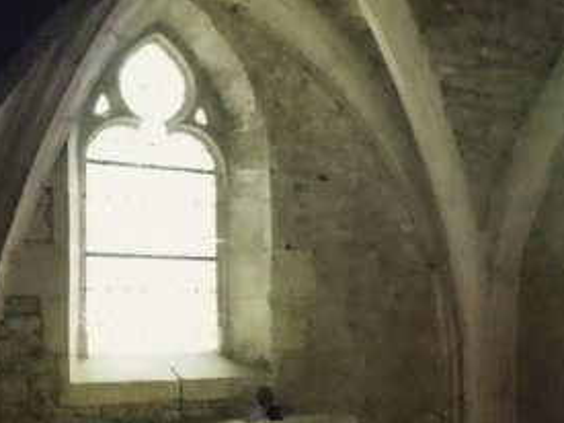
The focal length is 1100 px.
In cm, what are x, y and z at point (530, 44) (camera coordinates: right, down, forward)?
(145, -99, 641)

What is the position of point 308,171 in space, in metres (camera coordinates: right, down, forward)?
(0.16, -0.23, 6.53)

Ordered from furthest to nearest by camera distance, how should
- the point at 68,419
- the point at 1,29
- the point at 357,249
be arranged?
the point at 357,249, the point at 68,419, the point at 1,29

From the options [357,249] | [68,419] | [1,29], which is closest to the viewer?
[1,29]

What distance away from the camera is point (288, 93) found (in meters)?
6.53

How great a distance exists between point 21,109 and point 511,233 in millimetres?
3810

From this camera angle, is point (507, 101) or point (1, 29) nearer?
point (1, 29)

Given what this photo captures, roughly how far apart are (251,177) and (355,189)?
65cm

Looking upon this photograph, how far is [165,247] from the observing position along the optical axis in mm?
6343

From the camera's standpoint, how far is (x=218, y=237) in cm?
652

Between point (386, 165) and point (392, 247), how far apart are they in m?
0.50

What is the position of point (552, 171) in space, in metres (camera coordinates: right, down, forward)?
(1.67, -0.25, 6.67)

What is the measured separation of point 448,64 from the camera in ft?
20.6

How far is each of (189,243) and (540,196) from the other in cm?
215

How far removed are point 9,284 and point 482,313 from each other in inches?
111

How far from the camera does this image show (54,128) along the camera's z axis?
369 cm

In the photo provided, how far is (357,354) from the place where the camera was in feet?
21.5

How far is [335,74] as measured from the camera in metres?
6.48

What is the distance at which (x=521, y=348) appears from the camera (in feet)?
22.4

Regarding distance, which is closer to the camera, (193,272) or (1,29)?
(1,29)

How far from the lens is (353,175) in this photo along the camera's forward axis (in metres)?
6.67

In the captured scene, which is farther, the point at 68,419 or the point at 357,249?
the point at 357,249

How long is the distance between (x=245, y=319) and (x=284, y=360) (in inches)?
13.1
